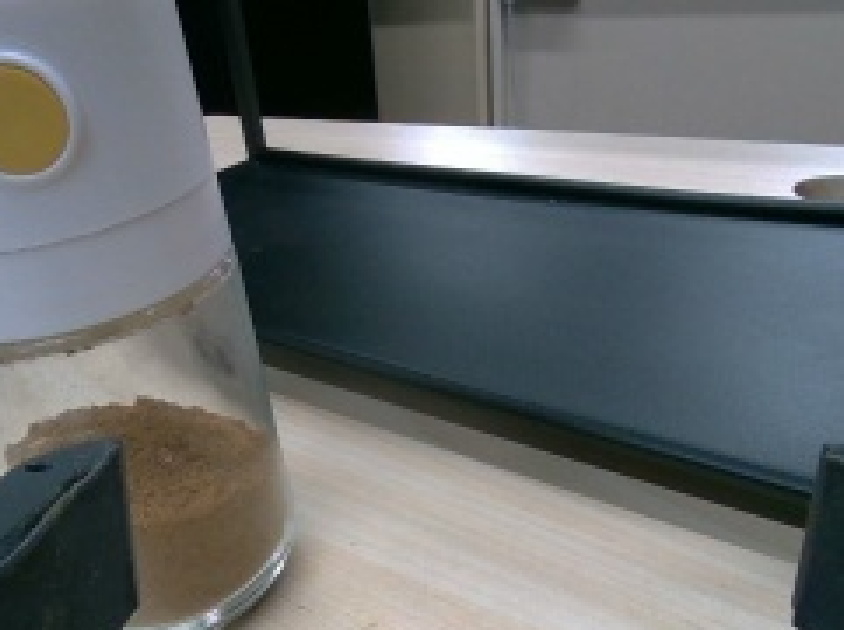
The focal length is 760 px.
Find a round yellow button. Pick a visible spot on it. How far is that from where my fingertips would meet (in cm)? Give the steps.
Where the fingertips would meet: at (451, 465), depth ≈ 11.2 cm
Round yellow button: at (8, 113), depth ≈ 11.1 cm
Ahead = object depth - fingertip depth = 11.1 - 11.2 = -0.1 cm
Right of the fingertips ≈ -6.5 cm
Down from the fingertips ≈ -5.2 cm
Distance = √(ahead² + right² + down²) = √((-0.1)² + (-6.5)² + (-5.2)²) = 8.3 cm
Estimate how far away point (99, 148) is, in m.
0.121
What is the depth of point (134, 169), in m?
0.125
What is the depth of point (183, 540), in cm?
15.8
